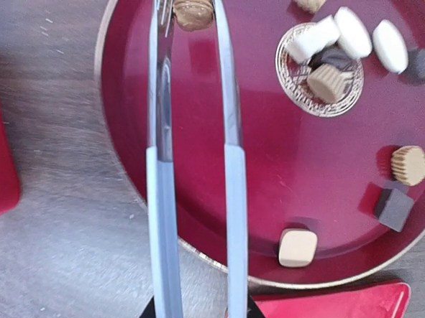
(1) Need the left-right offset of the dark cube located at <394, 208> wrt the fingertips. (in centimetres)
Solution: right by 14.1 cm
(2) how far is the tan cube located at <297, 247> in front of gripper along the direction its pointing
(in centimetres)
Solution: 5.6 cm
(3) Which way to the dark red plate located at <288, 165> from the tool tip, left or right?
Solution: right
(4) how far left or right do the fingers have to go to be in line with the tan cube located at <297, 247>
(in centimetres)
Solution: right by 6.6 cm
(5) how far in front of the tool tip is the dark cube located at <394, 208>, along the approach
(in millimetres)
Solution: 52 mm
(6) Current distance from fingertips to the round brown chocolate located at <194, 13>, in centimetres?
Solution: 11.9 cm
